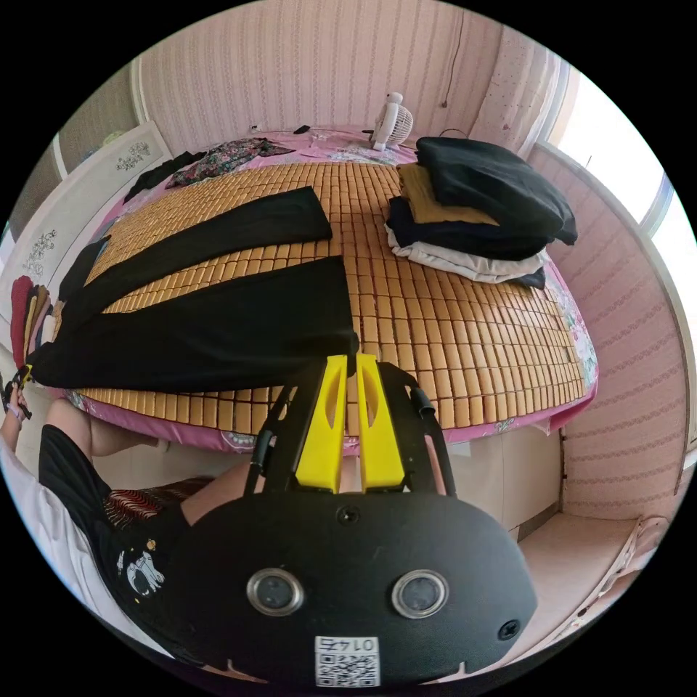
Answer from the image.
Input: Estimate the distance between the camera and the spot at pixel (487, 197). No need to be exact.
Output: 16 centimeters
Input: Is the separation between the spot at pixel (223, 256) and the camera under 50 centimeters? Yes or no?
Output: yes
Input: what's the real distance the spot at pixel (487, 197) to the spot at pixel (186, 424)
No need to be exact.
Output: 47 centimeters
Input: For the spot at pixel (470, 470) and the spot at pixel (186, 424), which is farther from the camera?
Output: the spot at pixel (470, 470)
